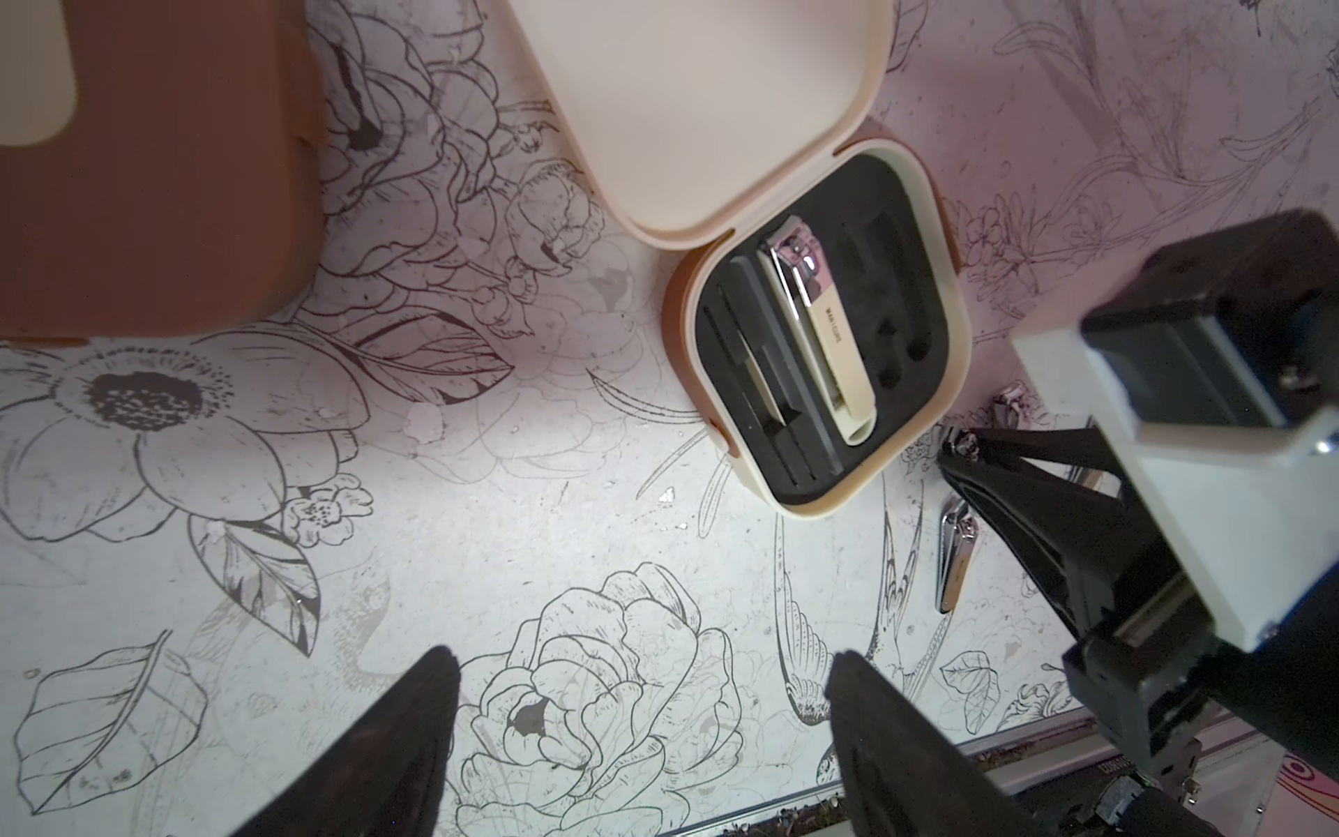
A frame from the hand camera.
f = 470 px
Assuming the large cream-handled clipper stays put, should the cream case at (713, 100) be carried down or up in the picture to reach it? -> down
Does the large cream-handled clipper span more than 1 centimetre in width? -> Yep.
